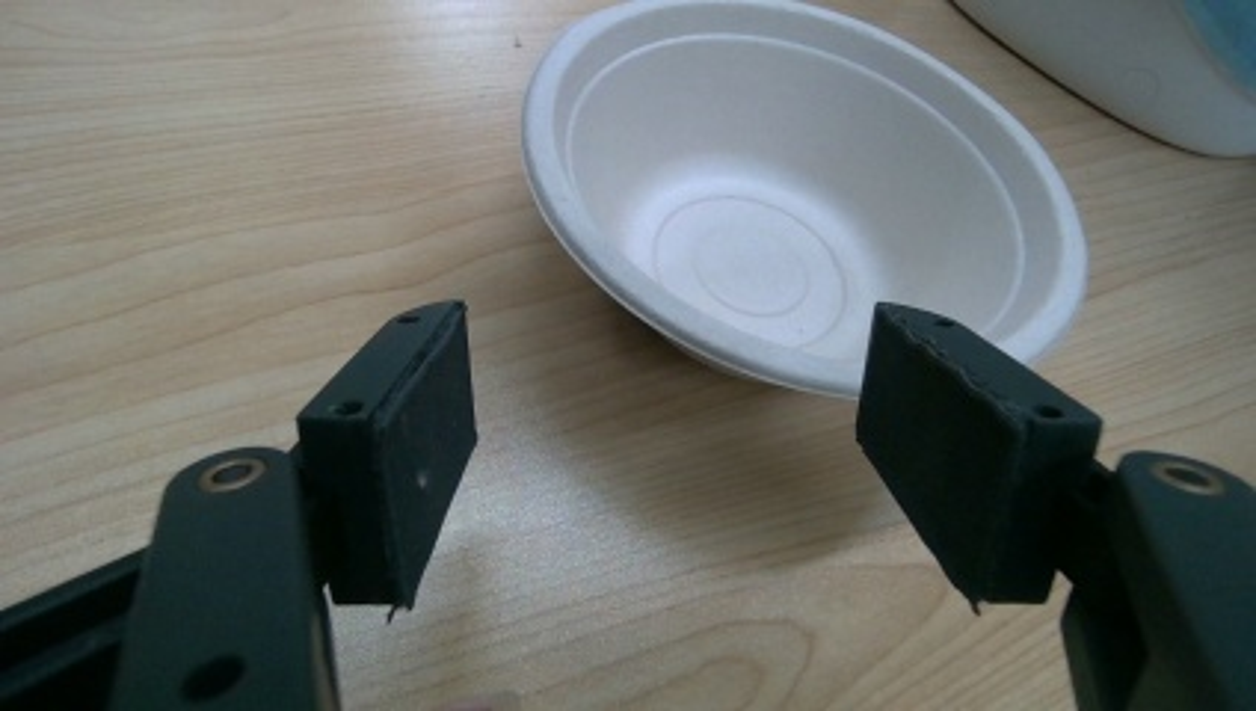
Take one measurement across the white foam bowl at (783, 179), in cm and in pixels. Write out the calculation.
True size ≈ 12.8 cm
Edge pixels: (526, 122), (1083, 274)
Apparent size = √((1083 - 526)² + (274 - 122)²) = 577 px
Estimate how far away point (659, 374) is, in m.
0.163
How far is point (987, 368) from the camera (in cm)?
8.3
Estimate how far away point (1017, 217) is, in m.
0.161
